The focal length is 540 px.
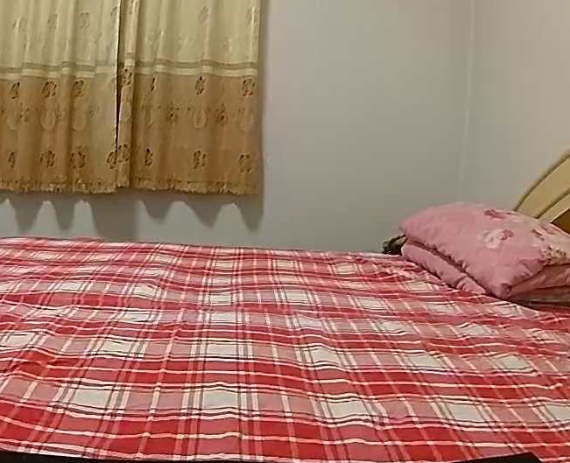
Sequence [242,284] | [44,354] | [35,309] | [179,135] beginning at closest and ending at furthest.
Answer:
[44,354] < [35,309] < [242,284] < [179,135]

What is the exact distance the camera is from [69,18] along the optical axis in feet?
7.403

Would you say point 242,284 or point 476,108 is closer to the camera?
point 242,284

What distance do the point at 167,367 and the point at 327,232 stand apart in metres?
1.879

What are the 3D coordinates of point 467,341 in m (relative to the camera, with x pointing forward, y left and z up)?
(0.941, -0.339, -0.192)

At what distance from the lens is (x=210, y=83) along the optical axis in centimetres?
237.4

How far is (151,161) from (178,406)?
191.5cm

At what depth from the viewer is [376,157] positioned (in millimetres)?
2530

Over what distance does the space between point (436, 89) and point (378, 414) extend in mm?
2174

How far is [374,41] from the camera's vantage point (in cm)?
245.7

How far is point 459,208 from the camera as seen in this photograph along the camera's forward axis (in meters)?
1.600

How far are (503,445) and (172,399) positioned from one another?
0.419 metres

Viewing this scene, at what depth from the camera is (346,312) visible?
1.070 m

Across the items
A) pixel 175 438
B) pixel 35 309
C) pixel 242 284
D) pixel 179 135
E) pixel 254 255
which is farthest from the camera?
pixel 179 135

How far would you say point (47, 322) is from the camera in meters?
0.851

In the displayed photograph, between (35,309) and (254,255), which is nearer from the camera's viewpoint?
(35,309)

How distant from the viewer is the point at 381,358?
836mm

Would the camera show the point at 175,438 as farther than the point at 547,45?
No

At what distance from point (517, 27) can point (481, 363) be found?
5.753 feet

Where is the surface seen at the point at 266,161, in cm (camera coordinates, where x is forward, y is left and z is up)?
(249.4, 8.2, 32.7)

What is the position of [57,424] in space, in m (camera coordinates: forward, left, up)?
(0.538, 0.256, -0.211)

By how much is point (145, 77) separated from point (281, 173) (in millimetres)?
767

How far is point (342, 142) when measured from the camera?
251.1 centimetres
